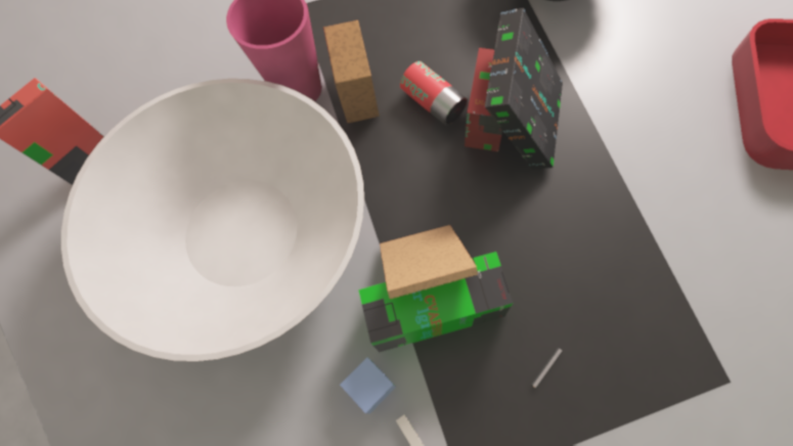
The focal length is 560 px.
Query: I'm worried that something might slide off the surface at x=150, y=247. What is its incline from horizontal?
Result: About 41°
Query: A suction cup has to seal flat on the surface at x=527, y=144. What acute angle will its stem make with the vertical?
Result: About 90°
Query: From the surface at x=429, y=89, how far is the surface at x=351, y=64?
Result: About 79 mm
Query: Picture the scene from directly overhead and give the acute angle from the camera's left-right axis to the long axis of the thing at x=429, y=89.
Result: About 45°
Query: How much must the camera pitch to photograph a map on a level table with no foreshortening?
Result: About 20°
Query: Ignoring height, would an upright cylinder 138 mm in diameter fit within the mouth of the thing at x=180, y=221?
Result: Yes
